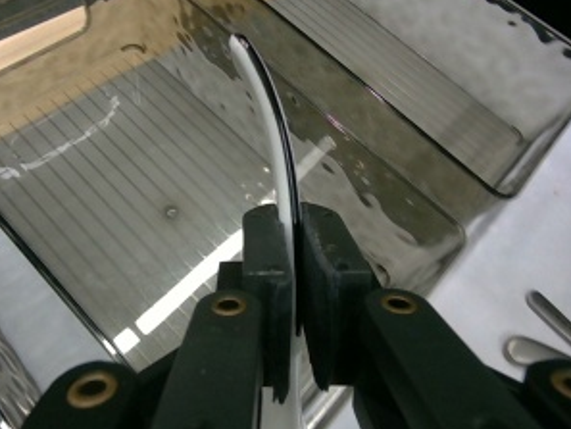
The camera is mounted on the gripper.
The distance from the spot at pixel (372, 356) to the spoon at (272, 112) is 53 mm.
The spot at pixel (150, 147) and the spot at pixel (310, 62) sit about 117 mm from each other.
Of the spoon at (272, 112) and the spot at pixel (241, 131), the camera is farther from the spot at pixel (241, 131).
